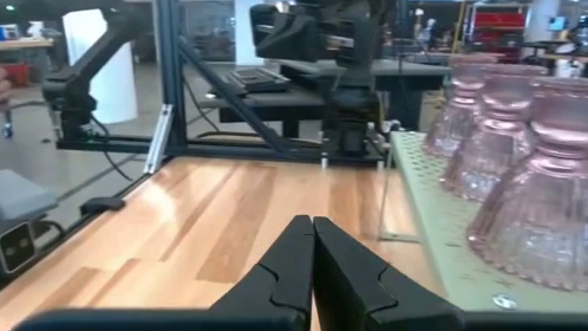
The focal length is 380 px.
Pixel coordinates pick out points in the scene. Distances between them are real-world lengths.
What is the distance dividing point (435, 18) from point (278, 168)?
3.992m

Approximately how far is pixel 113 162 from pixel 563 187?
2.452 feet

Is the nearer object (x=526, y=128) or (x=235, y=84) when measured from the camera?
(x=526, y=128)

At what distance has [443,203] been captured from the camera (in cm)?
26.8

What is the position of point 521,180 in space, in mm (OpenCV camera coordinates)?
(119, 8, 205)

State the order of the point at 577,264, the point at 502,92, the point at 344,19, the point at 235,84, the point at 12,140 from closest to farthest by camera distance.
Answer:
the point at 577,264 < the point at 502,92 < the point at 344,19 < the point at 235,84 < the point at 12,140

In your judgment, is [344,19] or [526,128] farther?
[344,19]

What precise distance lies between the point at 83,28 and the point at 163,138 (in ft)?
10.799

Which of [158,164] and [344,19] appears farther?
[158,164]

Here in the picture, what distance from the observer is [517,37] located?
400.8 cm

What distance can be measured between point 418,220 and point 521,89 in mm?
113

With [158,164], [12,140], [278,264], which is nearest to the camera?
[278,264]

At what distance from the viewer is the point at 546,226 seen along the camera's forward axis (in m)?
0.187

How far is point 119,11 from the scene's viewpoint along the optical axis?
2.879 ft

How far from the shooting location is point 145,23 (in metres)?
0.921

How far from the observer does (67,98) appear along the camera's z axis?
0.787 m

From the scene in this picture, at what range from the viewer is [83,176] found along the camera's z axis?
2629 mm

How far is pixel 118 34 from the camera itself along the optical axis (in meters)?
0.886

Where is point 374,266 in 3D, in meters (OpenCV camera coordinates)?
(0.016, 0.020, 0.075)

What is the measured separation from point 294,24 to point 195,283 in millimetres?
336

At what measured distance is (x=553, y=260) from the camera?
18.2 centimetres

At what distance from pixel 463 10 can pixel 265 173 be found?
4.083 meters

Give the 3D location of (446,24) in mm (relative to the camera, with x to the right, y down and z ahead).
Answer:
(1596, -1478, 4082)
